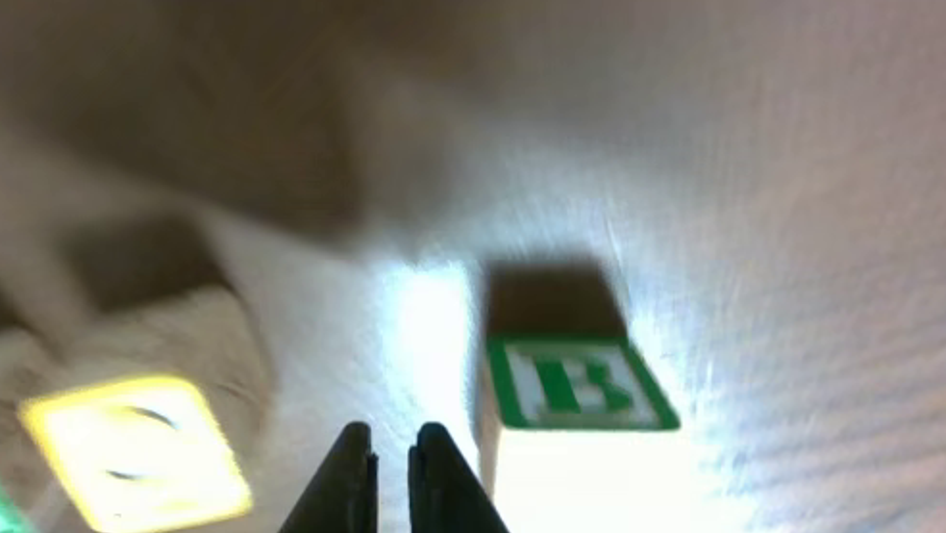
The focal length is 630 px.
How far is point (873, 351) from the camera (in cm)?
12.6
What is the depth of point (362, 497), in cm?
8.0
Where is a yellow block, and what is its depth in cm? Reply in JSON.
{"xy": [127, 435], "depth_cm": 10.4}
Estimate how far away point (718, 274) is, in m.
0.122
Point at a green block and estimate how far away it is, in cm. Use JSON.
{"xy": [572, 381], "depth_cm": 11.3}
